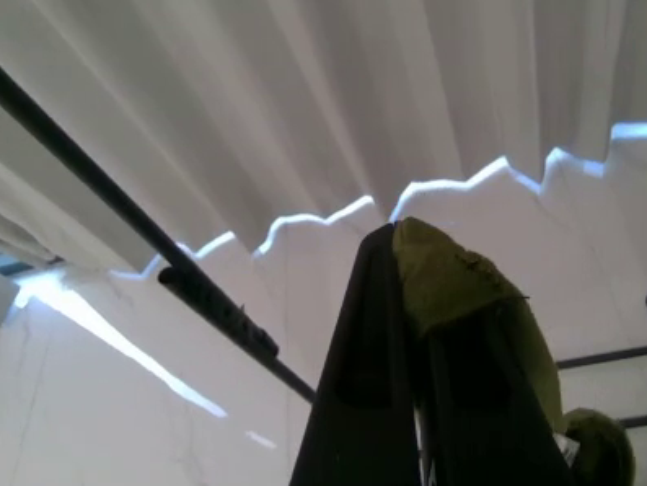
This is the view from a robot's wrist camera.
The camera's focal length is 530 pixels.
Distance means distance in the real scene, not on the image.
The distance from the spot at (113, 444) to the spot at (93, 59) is 0.96 m.
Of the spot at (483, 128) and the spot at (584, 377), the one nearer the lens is the spot at (584, 377).
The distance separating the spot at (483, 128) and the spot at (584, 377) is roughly 0.65 m.
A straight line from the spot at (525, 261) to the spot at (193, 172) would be 0.87 m long.
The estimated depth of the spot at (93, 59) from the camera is 1.11 m.
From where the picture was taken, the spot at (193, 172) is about 1.37 m away.
